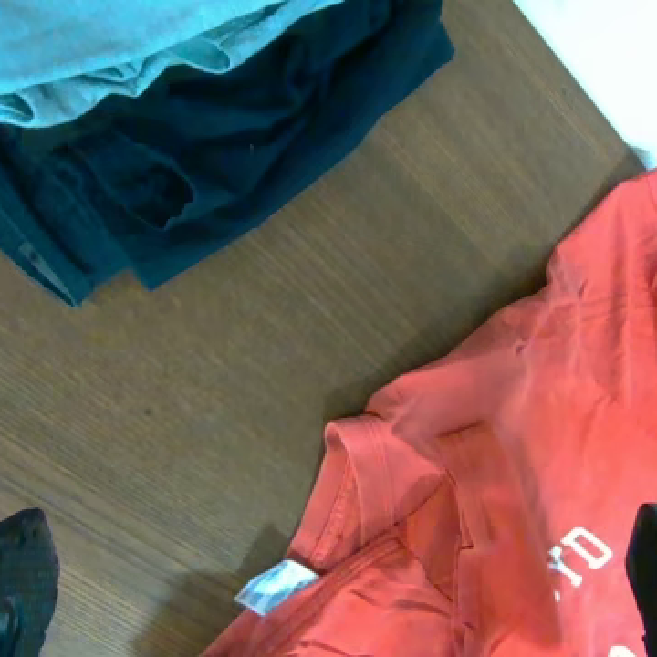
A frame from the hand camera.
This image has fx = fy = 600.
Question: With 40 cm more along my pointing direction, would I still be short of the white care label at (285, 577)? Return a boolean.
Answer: False

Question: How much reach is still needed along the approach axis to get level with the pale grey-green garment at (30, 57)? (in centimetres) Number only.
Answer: 17

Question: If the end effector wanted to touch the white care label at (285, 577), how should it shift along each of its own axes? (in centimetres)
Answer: 3 to the left, 19 down, 16 forward

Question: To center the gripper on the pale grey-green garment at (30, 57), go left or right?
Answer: left

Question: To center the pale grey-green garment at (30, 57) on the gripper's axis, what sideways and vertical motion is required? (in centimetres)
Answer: 12 to the left, 7 up

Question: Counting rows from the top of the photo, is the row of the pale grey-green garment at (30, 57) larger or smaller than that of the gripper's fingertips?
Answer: Smaller

